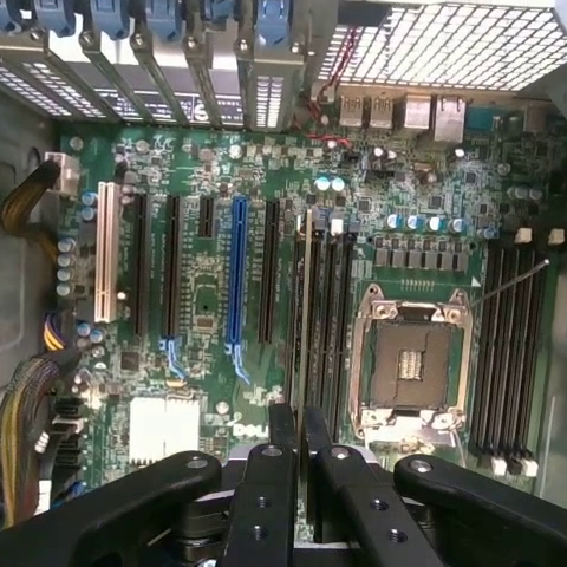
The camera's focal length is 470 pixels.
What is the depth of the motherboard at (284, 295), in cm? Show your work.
Physical size ≈ 31.6 cm
Edges: (56, 295), (552, 297)
Apparent size = √((552 − 56)² + (297 − 295)²) = 496 px
Distance from the camera = focal length × physical size ÷ apparent size = 470 × 31.6 ÷ 496 = 29.9 cm
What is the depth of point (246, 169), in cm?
29.0
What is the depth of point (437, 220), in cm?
28.6
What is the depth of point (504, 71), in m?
0.225
